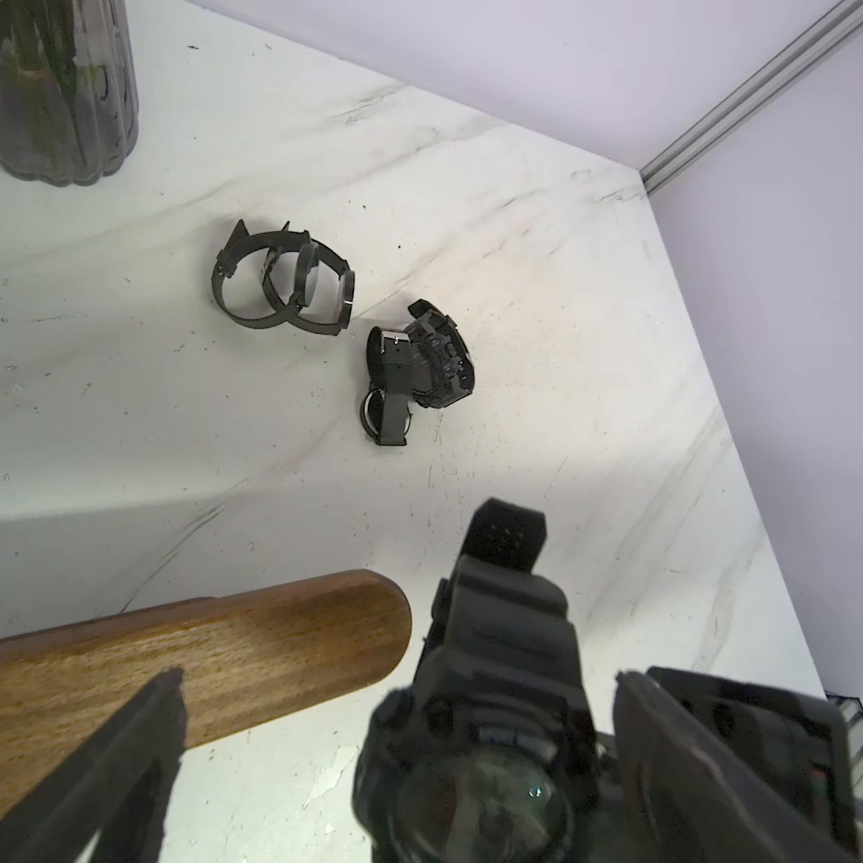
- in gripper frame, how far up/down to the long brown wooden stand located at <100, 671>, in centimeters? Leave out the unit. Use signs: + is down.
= 6.5
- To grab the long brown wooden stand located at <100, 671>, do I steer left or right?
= left
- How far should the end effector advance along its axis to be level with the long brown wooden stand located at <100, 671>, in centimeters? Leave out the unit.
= 5.6
